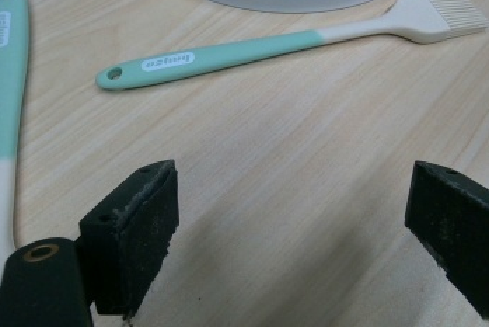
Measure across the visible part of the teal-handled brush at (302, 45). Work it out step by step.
Actual size: about 19.7 cm
Opposite edges: (113, 89), (474, 6)
Apparent size = sqrt((474 - 113)^2 + (89 - 6)^2) = 370 px
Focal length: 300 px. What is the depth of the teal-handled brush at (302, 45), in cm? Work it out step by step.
Distance from the camera = focal length * actual size / apparent size = 300 * 19.7 / 370 = 16.0 cm
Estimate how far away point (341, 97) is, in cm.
14.4
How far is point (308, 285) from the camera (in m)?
0.109
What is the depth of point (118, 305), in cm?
6.5
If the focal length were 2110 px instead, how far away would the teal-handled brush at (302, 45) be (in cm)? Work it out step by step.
Distance from the camera = focal length * actual size / apparent size = 2110 * 19.7 / 370 = 112.3 cm
